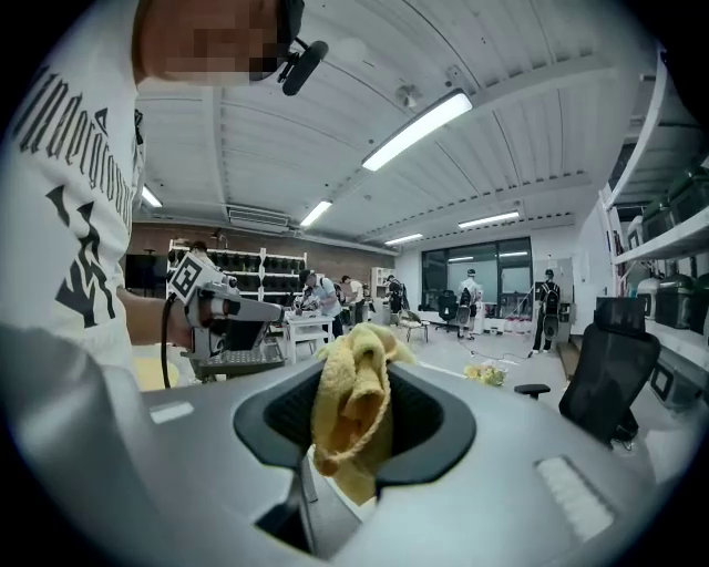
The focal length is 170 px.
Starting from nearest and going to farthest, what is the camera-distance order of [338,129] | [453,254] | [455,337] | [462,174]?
[338,129] < [462,174] < [455,337] < [453,254]

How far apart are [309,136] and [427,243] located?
4566 mm

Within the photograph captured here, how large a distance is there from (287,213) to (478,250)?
5.236 m

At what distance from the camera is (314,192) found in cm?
276.9

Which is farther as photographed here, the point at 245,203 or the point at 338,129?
the point at 245,203

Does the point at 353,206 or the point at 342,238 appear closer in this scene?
the point at 353,206

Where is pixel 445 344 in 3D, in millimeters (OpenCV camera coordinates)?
(1837, 1431, 3112)

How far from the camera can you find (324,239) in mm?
4386

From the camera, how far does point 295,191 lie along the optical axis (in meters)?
2.690

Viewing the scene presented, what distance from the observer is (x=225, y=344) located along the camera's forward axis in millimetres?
216

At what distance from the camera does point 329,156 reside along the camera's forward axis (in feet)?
6.229

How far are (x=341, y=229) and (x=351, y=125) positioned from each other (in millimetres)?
3232

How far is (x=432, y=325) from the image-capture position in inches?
185.14

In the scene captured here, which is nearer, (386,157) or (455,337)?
(386,157)

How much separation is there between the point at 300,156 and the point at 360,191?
3.920ft

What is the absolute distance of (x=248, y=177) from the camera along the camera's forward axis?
85.35 inches

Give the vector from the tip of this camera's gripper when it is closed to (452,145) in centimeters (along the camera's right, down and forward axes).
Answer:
(113.8, -164.0, 141.6)

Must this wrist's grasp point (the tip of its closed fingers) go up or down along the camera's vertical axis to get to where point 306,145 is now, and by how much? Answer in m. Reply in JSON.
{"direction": "up", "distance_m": 1.679}

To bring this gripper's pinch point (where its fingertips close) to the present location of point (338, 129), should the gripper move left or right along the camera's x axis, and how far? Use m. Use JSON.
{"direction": "left", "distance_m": 0.214}

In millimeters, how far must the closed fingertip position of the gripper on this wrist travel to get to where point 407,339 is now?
3892

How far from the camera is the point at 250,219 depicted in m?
3.064

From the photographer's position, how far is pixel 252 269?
10.473ft

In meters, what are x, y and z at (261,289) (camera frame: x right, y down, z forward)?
(-2.081, 0.268, 3.266)

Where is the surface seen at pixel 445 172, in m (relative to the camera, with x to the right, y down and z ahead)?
(1.289, -1.554, 2.043)

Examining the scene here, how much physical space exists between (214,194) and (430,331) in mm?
5803

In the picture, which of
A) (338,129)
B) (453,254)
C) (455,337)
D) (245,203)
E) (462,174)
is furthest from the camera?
(453,254)

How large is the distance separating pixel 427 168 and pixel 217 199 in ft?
12.409
